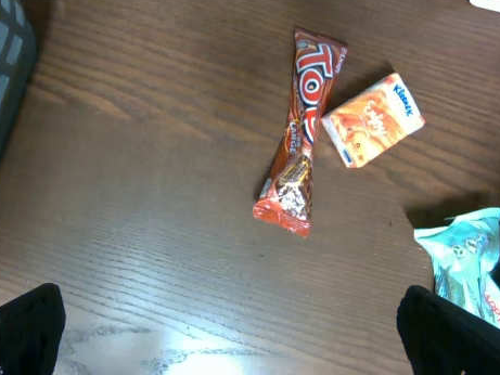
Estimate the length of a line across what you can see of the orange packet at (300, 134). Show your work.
Real size ≈ 17.2 cm
Endpoints: (279, 226), (324, 37)
Apparent size = √((324 - 279)² + (226 - 37)²) = 194 px
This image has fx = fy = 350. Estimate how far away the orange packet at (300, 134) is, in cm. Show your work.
Distance from the camera = focal length × real size / apparent size = 350 × 17.2 / 194 = 31.0 cm
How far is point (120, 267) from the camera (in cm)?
32.0
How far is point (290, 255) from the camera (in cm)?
32.6
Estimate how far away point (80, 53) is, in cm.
31.5
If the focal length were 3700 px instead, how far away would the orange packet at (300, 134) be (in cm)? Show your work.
Distance from the camera = focal length × real size / apparent size = 3700 × 17.2 / 194 = 328.0 cm
